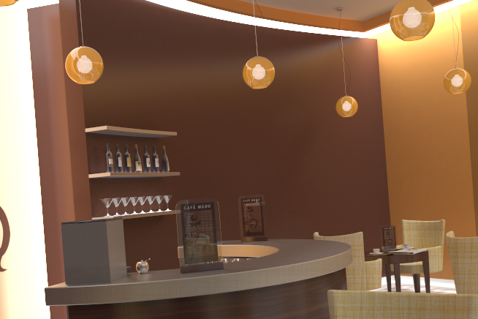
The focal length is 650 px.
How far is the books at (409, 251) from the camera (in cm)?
780.1
